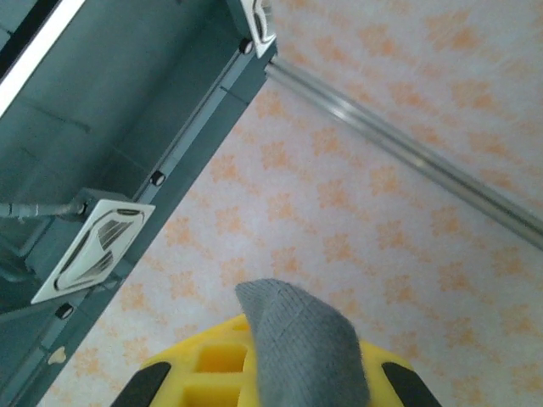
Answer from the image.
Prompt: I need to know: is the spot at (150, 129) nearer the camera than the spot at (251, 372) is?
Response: no

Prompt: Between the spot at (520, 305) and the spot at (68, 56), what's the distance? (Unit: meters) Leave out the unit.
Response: 2.7

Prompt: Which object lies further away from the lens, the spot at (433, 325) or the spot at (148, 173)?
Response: spot at (148, 173)

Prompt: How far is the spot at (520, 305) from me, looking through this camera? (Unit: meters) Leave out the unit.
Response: 0.5

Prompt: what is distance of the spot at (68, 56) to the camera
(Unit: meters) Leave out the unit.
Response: 2.2

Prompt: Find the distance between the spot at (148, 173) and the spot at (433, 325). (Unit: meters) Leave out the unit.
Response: 2.9

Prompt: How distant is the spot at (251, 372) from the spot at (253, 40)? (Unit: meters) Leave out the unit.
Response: 3.4

